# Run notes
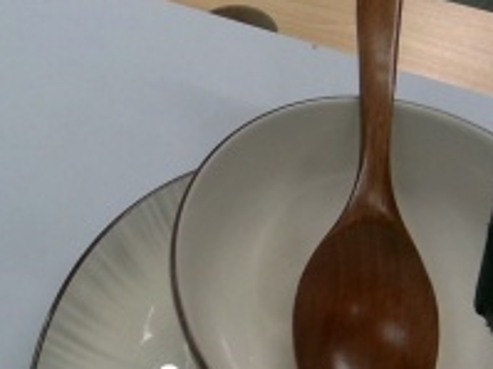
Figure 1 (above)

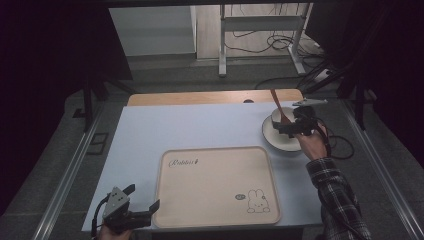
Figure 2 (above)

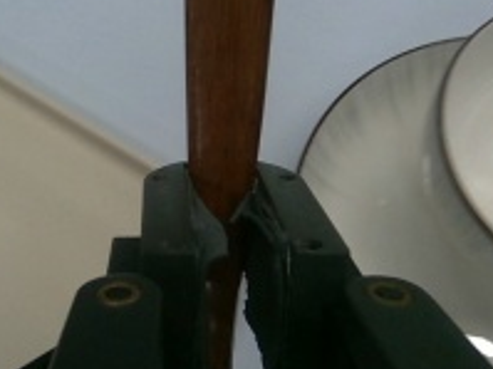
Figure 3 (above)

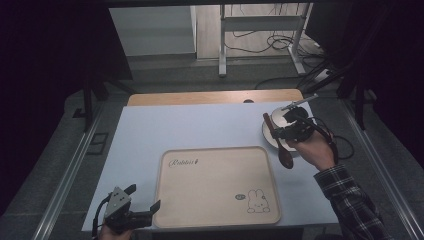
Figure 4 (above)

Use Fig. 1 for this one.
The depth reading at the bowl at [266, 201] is 18cm.
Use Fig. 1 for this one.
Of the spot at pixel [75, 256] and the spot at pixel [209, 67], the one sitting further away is the spot at pixel [209, 67].
